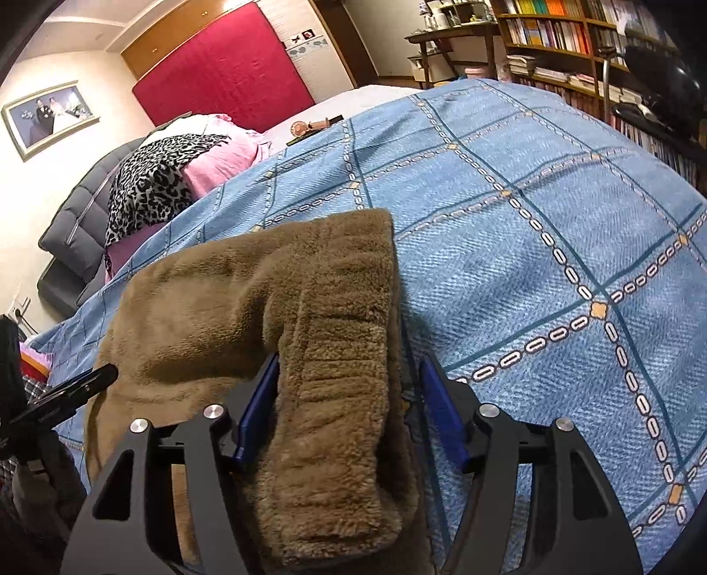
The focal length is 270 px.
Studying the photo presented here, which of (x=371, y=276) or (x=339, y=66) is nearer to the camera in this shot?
(x=371, y=276)

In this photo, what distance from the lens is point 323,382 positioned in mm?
78

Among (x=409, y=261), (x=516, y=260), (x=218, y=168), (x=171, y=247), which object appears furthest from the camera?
(x=218, y=168)

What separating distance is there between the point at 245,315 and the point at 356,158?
0.279 metres

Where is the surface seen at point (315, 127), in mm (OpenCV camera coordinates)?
(-178, -835, 1212)

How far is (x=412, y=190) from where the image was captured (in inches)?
9.82

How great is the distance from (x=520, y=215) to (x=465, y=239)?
5.2 cm

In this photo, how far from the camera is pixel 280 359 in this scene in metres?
0.091

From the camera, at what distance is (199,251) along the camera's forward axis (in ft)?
0.553

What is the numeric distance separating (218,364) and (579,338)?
194 millimetres

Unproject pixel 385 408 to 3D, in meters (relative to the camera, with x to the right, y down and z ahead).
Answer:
(0.010, 0.034, 0.072)

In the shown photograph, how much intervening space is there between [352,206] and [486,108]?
255 mm

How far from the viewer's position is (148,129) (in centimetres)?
218.1

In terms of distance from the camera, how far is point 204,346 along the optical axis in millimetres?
123

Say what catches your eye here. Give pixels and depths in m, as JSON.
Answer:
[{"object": "pants", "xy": [266, 300], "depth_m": 0.110}]

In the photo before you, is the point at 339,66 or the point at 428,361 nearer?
the point at 428,361

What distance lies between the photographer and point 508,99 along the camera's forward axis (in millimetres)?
278

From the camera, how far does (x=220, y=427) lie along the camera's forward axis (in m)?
0.065
